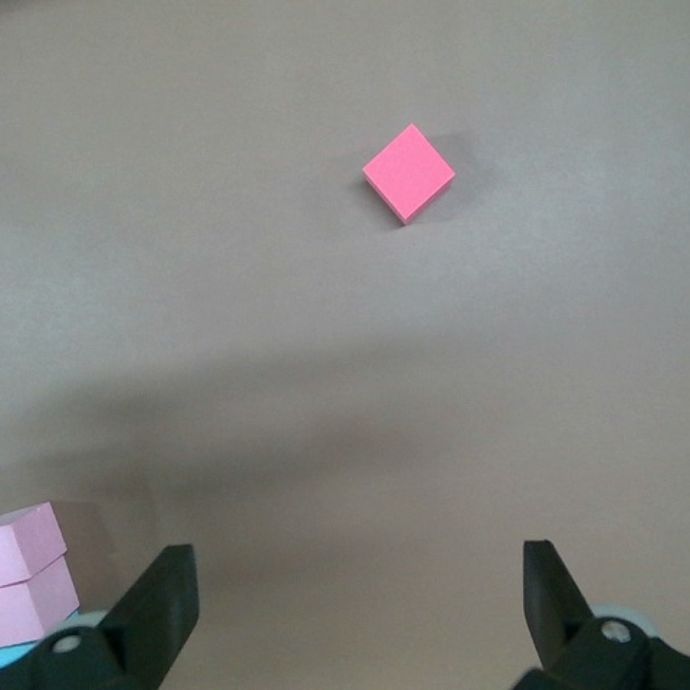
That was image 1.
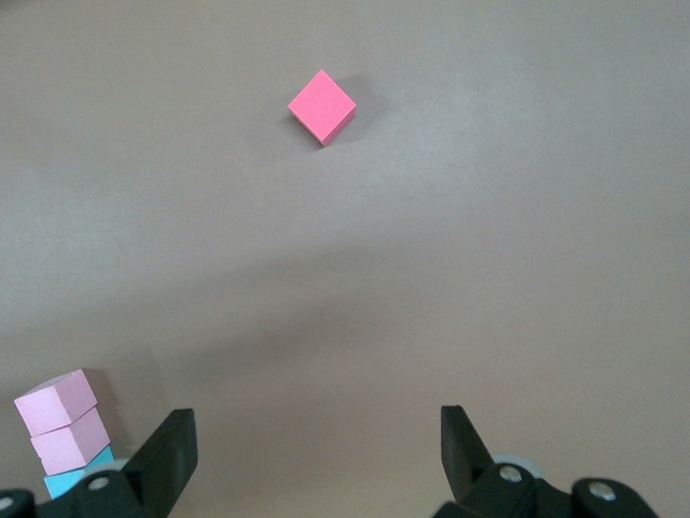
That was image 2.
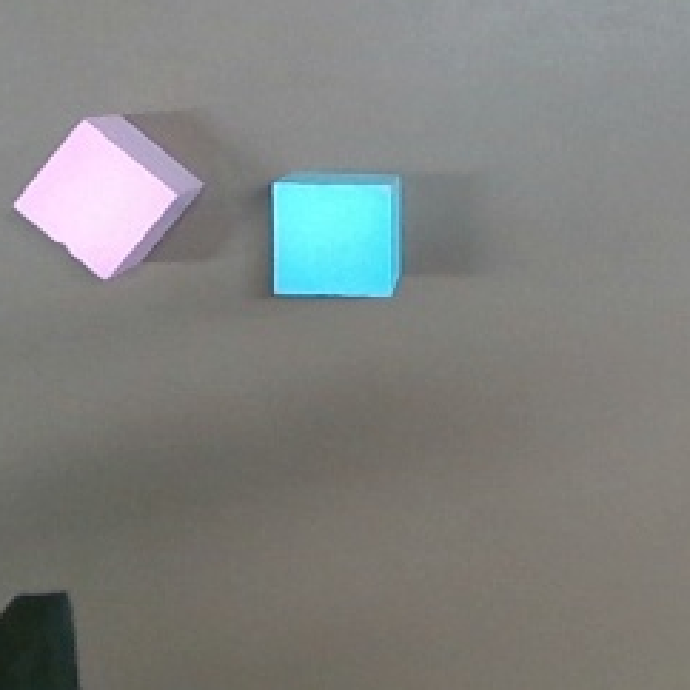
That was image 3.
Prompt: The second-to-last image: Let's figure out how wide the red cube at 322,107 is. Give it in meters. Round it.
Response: approx. 0.06 m

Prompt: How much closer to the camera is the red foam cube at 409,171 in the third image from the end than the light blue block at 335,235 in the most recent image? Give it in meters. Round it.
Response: 0.08 m

